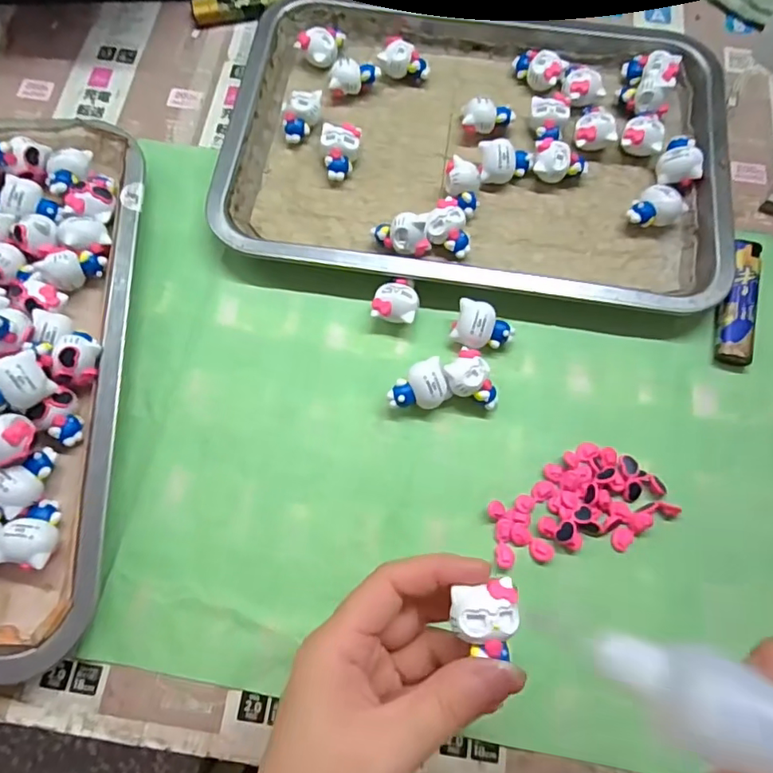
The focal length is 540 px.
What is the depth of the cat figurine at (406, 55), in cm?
36.2
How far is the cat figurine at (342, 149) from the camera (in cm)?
34.1
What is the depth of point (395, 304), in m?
0.30
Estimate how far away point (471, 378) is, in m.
0.28
